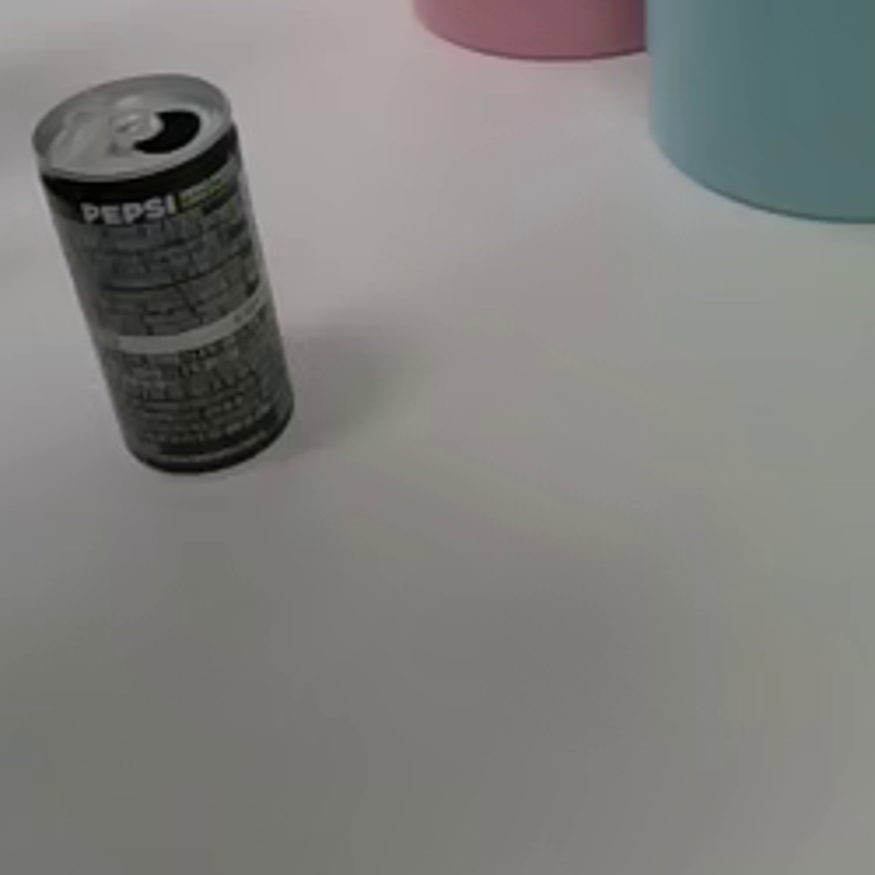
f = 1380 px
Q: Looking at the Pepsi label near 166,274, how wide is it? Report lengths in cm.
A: ~4.9 cm.
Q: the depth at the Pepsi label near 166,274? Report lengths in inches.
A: ~13.9 in.
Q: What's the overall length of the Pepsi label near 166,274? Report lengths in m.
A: ~0.111 m.
